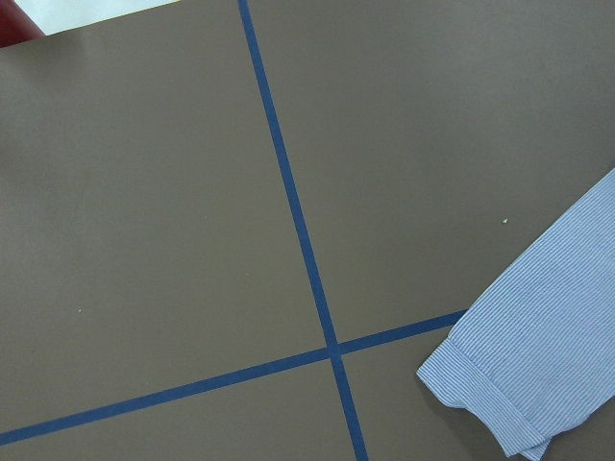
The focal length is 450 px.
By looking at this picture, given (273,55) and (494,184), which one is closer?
(494,184)

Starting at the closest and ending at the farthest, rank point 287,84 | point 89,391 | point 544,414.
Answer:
point 544,414
point 89,391
point 287,84

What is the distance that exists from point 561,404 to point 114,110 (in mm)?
501

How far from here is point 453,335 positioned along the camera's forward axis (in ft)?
1.288

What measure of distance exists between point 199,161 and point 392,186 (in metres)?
0.191

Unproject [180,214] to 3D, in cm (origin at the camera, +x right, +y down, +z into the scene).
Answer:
(-12.4, -1.8, 43.2)

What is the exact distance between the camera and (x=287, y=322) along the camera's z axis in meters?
0.405

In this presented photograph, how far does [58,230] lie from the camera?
17.07 inches

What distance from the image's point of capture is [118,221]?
1.422ft

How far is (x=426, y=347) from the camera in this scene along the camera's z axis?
1.297 ft

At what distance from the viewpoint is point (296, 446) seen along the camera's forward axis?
1.250ft

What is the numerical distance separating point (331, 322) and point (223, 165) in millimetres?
185

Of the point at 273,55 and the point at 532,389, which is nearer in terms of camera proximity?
the point at 532,389

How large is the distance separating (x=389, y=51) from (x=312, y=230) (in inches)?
8.11

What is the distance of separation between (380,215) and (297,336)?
0.447 ft

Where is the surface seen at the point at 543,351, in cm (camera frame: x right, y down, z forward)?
(20.2, 10.2, 38.2)

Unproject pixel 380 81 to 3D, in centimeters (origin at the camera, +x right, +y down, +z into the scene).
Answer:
(7.3, -15.5, 45.5)

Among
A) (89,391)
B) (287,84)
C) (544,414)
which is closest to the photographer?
(544,414)

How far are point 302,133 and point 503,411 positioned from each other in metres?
0.309

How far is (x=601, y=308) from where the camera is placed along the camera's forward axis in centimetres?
39.4

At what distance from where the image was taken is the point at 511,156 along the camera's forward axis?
43.1 centimetres

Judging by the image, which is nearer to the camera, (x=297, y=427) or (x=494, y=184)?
(x=297, y=427)

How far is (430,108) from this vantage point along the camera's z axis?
1.465 feet
